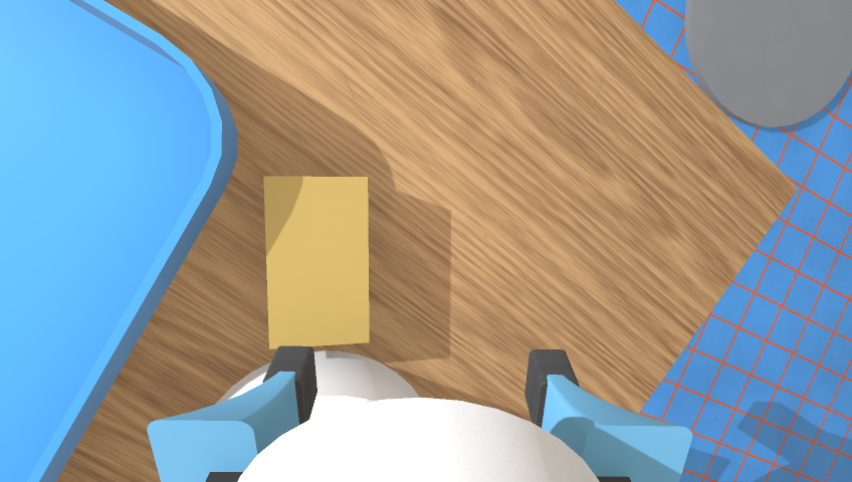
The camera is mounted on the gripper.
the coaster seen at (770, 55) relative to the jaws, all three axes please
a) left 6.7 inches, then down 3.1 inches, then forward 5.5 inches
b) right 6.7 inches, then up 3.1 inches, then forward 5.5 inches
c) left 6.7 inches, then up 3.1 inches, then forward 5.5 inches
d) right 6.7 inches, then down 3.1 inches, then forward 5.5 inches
b)
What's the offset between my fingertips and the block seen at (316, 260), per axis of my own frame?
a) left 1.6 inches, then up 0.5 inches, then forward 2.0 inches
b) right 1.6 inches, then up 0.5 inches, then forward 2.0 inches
a)
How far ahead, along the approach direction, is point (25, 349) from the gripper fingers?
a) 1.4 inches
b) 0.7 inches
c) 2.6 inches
a)
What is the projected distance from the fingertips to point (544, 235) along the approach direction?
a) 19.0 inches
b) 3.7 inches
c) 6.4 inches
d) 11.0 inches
b)
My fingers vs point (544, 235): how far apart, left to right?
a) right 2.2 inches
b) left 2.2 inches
a)
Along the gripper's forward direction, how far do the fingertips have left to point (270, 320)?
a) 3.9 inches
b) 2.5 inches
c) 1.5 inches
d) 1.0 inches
c)
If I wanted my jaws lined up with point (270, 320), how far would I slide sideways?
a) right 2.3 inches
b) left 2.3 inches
b)
